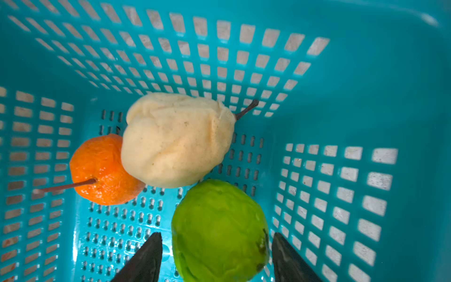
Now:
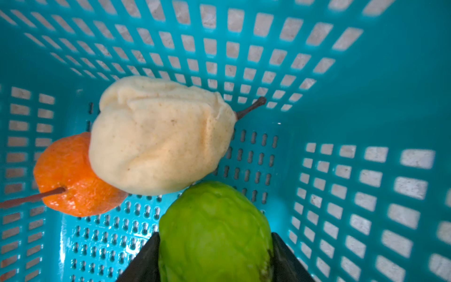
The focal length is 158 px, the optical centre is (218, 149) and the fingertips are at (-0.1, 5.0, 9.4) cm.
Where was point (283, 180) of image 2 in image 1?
[268, 175]
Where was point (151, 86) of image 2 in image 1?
[167, 99]
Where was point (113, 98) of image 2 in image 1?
[139, 110]
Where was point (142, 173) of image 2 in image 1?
[164, 166]
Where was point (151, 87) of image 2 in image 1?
[168, 100]
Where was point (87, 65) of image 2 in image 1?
[104, 80]
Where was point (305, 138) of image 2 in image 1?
[287, 139]
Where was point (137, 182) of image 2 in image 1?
[160, 173]
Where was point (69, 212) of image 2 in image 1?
[95, 201]
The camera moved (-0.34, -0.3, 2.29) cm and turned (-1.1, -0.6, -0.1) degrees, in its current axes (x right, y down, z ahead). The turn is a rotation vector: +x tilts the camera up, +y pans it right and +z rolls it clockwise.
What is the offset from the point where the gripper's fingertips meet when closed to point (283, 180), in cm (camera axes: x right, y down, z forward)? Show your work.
In image 1: (268, 175)
Lens distortion: small
Without the rotation = (268, 175) rotated by (1.1, 0.6, 0.1) degrees = (270, 172)
Disparity in x = 270 − 283 = -13 px
Pixels from centre = 270 − 218 = 52 px
Depth = (focal length × move right − pixels from centre × move ahead) / disparity = (158 × (-0.34) − 52 × 2.29) / (-13) = (-53.72 − 119.08) / (-13) = -172.8 / (-13) = 13.3 cm
Right of the camera ≈ 5.5 cm
Down from the camera ≈ 2.4 cm
From the fingertips = (right, down, depth) − fingertips = (5.5, 2.4, 13.3) − (-0.1, 5.0, 9.4) = (5.6, -2.6, 3.9) cm
Is that point where the fingertips would close? no
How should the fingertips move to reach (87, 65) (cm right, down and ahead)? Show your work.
In image 1: (104, 80)
Lens distortion: small
Without the rotation = (104, 80) rotated by (1.1, 0.6, 0.1) degrees = (106, 77)
Disparity in x = 106 − 87 = 19 px
Pixels from centre = 106 − 218 = -112 px
Depth = (focal length × move right − pixels from centre × move ahead) / disparity = (158 × (-0.34) − (-112) × 2.29) / 19 = (-53.72 − (-256.48)) / 19 = 202.76 / 19 = 10.7 cm
Right of the camera ≈ -8.9 cm
Down from the camera ≈ -5.3 cm
From the fingertips = (right, down, depth) − fingertips = (-8.9, -5.3, 10.7) − (-0.1, 5.0, 9.4) = (-8.8, -10.3, 1.3) cm
Is that point where the fingertips would close? no
